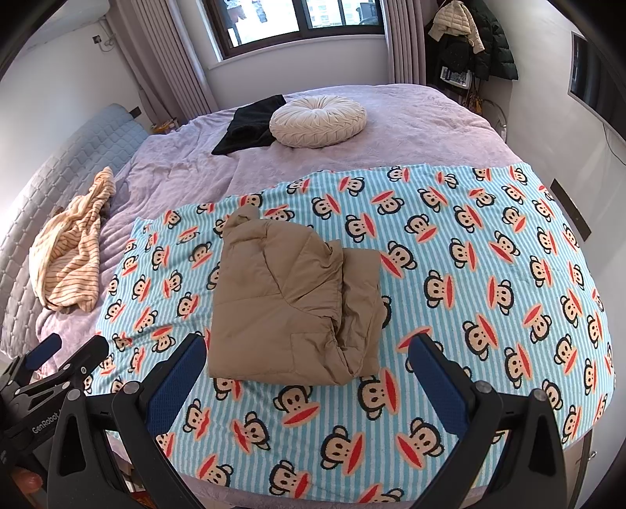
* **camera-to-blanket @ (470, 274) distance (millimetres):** 423
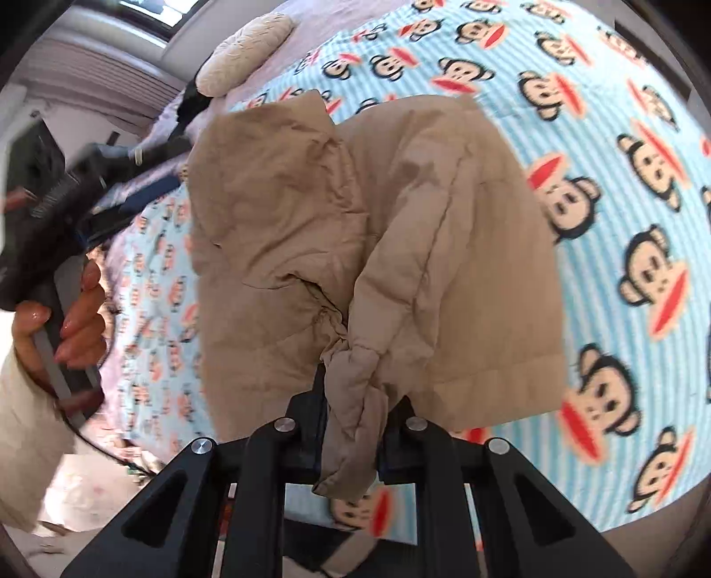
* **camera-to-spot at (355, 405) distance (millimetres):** 81
